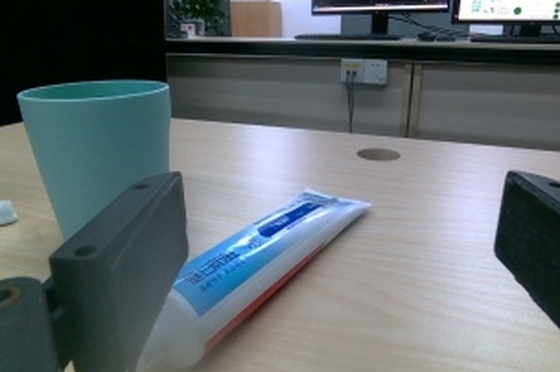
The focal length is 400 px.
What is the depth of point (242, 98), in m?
1.666
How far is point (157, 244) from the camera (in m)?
0.082
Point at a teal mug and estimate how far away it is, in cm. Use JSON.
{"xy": [96, 122], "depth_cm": 21.8}
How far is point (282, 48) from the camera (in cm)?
148.2
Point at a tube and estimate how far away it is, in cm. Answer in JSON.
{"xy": [233, 277], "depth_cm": 18.2}
